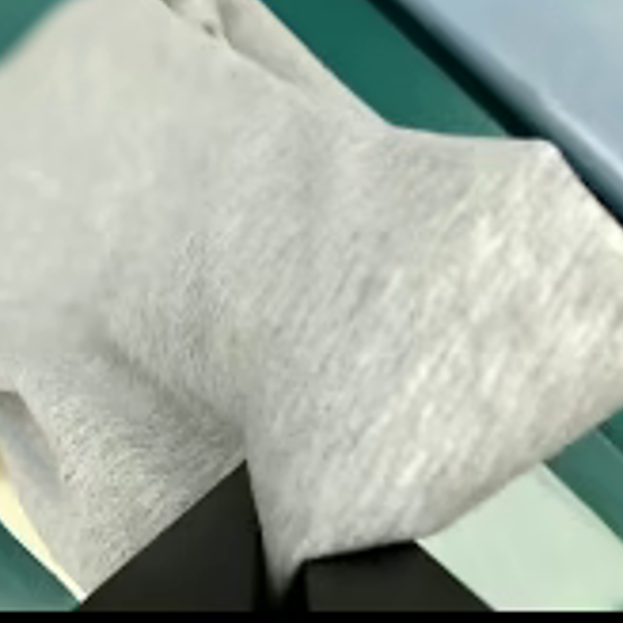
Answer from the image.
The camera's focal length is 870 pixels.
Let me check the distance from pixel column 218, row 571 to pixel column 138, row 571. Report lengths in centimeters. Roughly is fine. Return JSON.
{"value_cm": 1}
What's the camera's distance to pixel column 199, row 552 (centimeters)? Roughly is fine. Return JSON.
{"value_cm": 12}
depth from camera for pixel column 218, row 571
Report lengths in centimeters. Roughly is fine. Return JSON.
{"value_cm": 11}
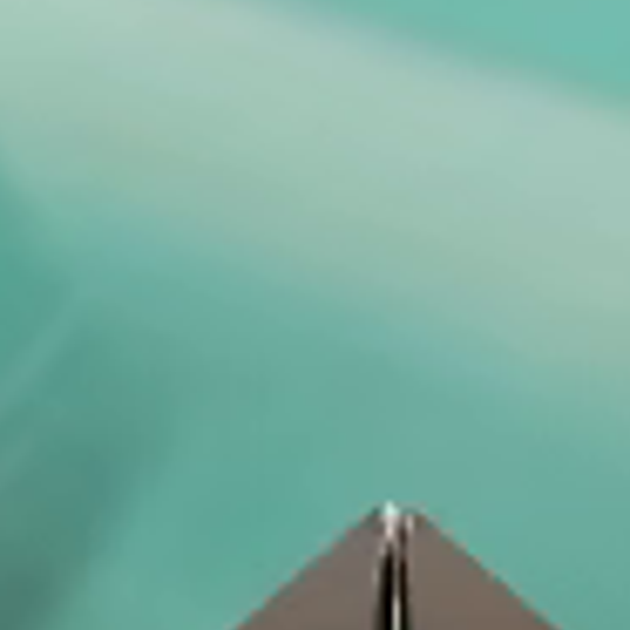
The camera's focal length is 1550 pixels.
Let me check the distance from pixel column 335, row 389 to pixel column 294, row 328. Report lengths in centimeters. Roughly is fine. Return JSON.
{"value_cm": 4}
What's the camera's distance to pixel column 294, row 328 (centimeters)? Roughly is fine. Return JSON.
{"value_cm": 66}
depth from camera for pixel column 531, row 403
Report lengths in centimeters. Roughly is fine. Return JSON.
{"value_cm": 62}
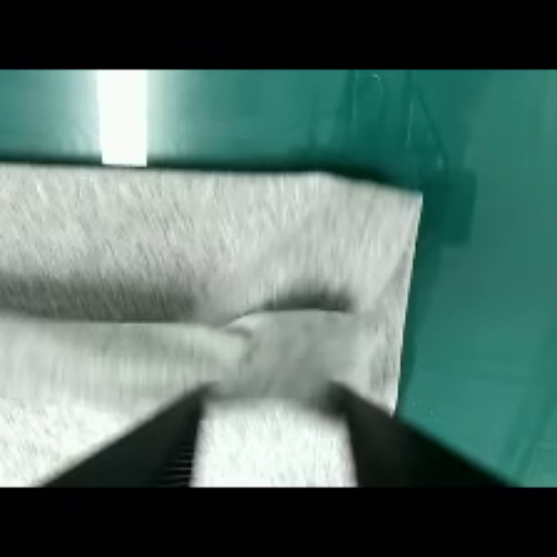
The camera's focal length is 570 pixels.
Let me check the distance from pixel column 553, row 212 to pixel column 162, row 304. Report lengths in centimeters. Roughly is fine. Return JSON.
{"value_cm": 14}
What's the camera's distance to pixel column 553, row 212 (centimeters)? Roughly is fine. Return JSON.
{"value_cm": 20}
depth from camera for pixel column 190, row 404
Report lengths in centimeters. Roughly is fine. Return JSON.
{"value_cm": 15}
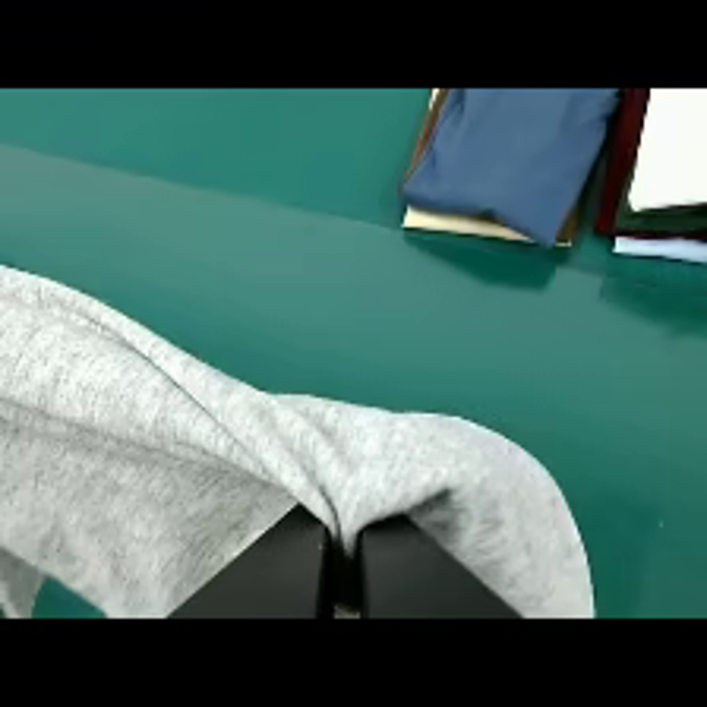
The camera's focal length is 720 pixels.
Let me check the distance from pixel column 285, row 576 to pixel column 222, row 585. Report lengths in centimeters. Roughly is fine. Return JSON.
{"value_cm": 1}
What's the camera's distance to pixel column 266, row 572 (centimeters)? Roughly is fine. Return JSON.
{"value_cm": 12}
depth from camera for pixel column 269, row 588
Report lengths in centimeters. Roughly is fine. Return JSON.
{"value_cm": 11}
